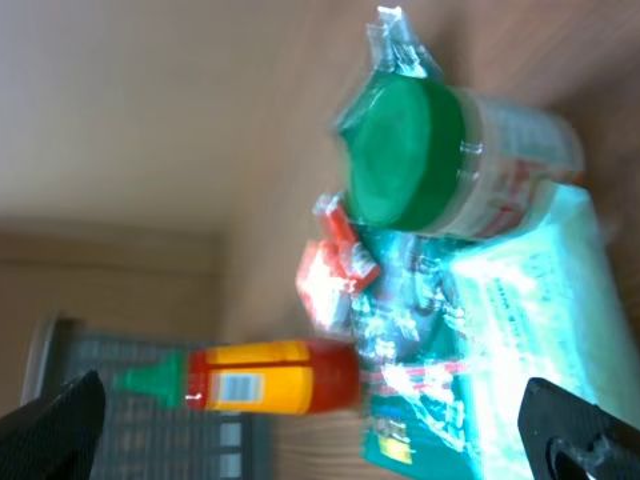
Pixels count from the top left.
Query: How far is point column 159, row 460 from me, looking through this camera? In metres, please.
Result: In camera coordinates, point column 159, row 460 has a depth of 0.495 m.
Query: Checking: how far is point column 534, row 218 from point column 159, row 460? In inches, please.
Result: The straight-line distance between point column 534, row 218 and point column 159, row 460 is 19.5 in.
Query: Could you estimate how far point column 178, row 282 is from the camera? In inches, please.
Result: Point column 178, row 282 sits 40.8 in from the camera.
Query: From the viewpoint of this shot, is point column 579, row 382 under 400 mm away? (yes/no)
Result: yes
